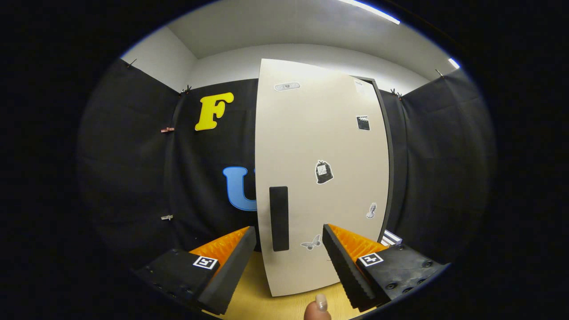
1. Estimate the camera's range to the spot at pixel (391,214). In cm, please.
79.3 centimeters
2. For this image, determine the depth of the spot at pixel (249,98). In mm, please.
771 millimeters
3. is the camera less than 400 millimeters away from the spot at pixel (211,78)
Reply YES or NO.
NO
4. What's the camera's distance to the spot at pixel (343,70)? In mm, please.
843 millimeters
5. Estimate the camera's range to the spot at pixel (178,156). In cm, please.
74.0 centimeters
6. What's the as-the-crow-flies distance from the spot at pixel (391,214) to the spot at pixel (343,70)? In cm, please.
130.8 centimeters
